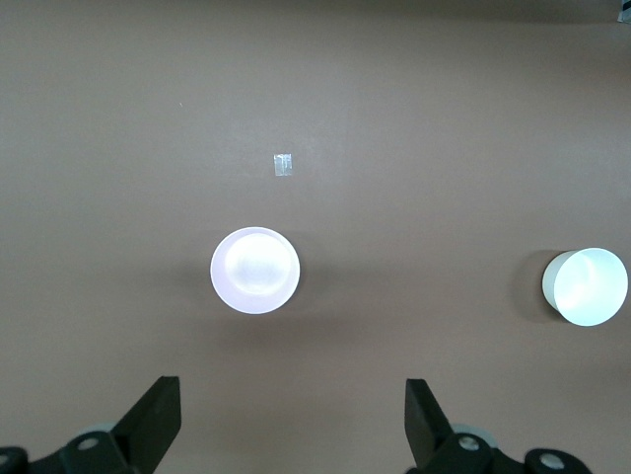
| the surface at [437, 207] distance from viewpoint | 57.4 centimeters |
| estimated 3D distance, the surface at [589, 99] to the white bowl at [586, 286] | 29.2 centimeters |
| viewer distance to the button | not in view |
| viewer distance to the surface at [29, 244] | 52.6 centimeters |
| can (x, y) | can not found |
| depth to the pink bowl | 55.8 centimeters |
